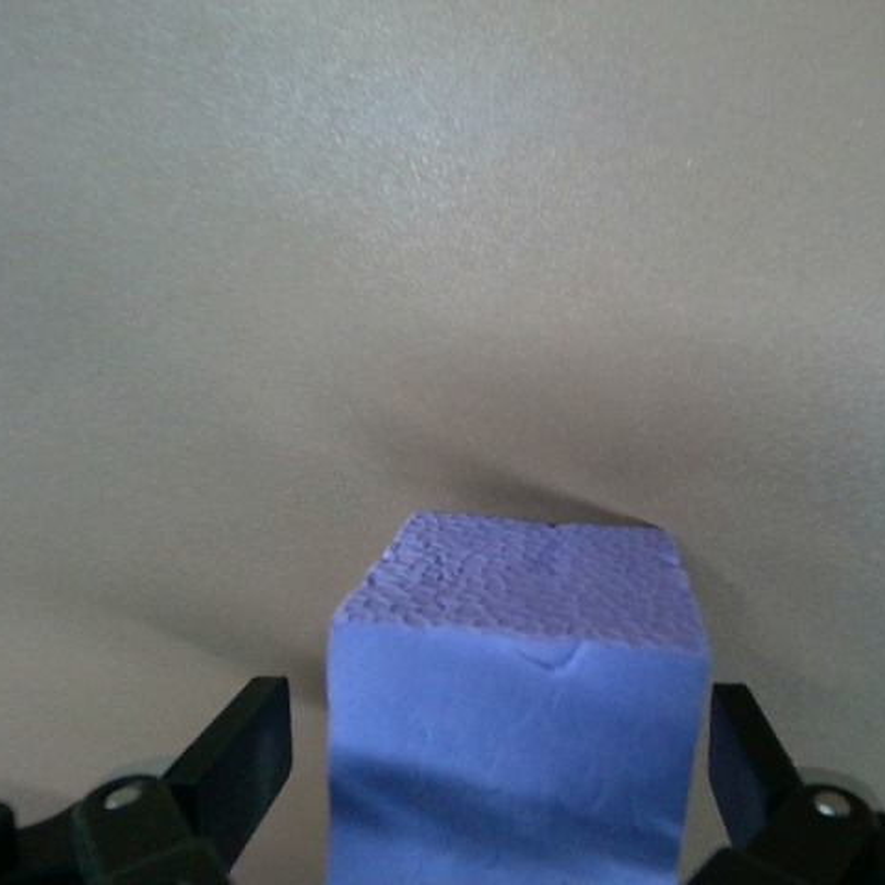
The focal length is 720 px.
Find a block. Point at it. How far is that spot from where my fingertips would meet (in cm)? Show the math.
Where the fingertips would meet: pixel (501, 720), depth ~ 16.4 cm
Block: pixel (517, 664), depth ~ 11.0 cm
Forward = object depth - fingertip depth = 11.0 - 16.4 = -5.4 cm
Right of the fingertips ~ 0.6 cm
Down from the fingertips ~ -2.9 cm
Straight-line distance = sqrt(forward**2 + right**2 + down**2) = sqrt((-5.4)**2 + 0.6**2 + (-2.9)**2) = 6.2 cm
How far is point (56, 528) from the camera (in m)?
0.171
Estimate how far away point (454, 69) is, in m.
0.145
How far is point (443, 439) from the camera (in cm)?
16.2
